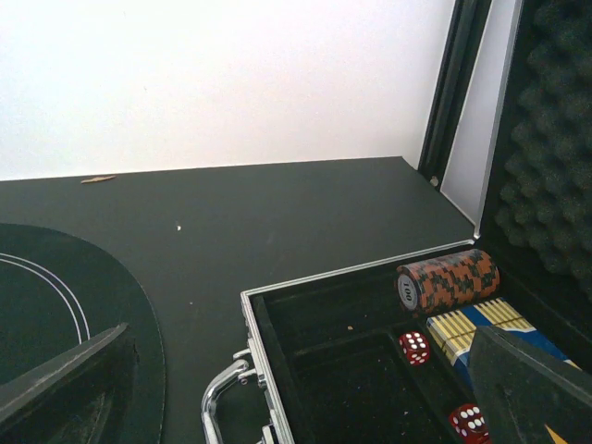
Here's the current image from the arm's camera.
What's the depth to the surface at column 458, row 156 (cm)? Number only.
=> 51.0
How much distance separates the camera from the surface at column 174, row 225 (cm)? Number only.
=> 38.0
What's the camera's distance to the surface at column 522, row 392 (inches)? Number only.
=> 2.9
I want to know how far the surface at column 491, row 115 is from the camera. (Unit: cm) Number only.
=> 44.5
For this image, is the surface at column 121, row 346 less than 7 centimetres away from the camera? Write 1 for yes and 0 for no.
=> 0
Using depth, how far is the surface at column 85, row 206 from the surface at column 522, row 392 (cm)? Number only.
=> 44.0
